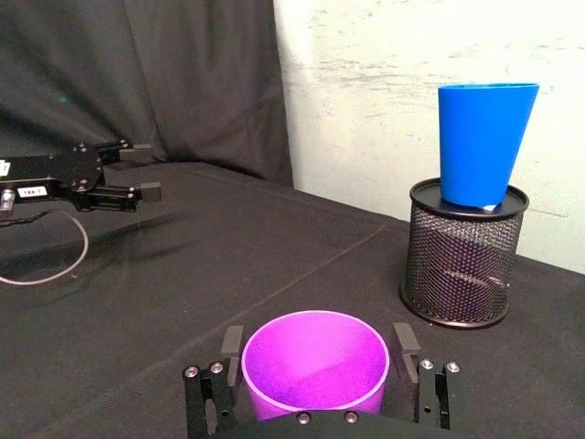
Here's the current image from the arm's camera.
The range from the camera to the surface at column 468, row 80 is 61 centimeters.
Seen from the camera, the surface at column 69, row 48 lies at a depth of 66 centimeters.
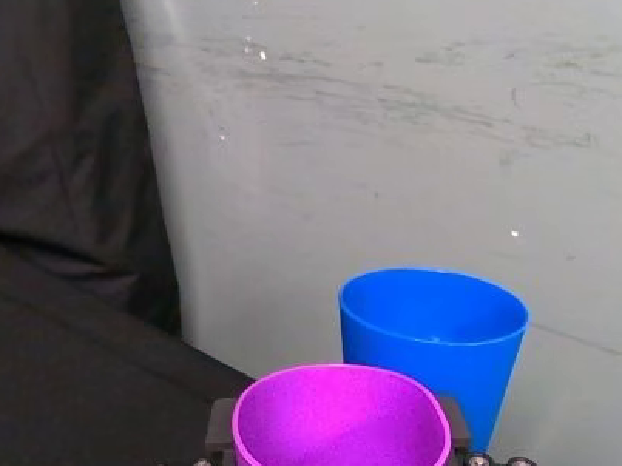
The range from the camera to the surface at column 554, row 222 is 55 centimeters.
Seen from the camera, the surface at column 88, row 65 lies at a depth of 73 centimeters.
